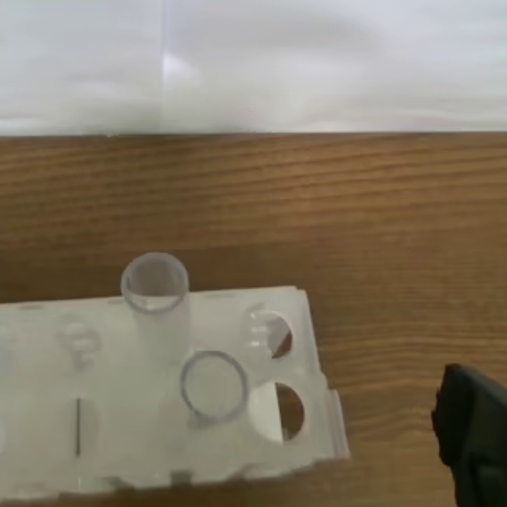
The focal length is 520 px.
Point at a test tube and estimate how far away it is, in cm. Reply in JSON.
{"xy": [168, 335], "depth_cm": 16.8}
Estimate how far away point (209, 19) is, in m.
0.26
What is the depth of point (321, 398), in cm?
16.0
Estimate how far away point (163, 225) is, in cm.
29.0
